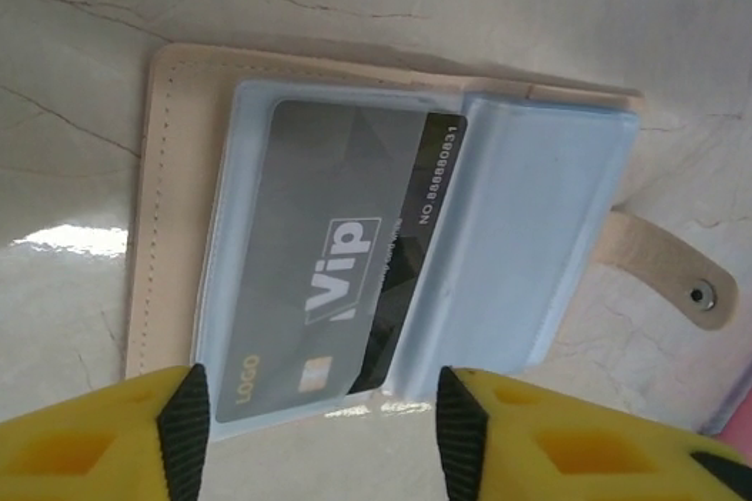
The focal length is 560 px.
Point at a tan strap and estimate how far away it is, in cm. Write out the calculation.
Location: (669, 270)
Opposite edges: (656, 290), (684, 243)
Size in pixels = √((684 - 656)² + (290 - 243)²) = 55 px
Physical size ≈ 1.9 cm
Distance from the camera = focal length × physical size / size in pixels = 560 × 1.9 / 55 = 19.3 cm
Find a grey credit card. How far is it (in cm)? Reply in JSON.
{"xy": [334, 254], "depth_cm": 13.6}
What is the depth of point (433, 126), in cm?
13.4
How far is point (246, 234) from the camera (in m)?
0.122
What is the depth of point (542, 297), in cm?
18.5
